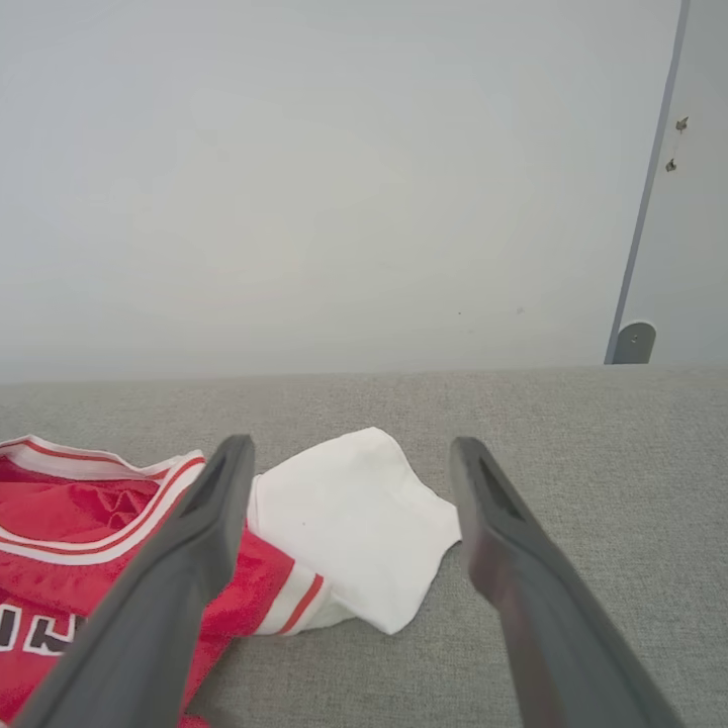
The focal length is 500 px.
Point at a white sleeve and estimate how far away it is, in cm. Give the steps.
Pixel: (344, 509)
Endpoints: (310, 449), (411, 617)
Apparent span = √((411 − 310)² + (617 − 449)²) = 196 px
Real span ≈ 9.7 cm
Distance from the camera = focal length × real span / apparent span = 500 × 9.7 / 196 = 24.7 cm
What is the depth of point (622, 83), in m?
0.418
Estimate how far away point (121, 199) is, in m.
0.526
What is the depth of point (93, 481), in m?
0.283
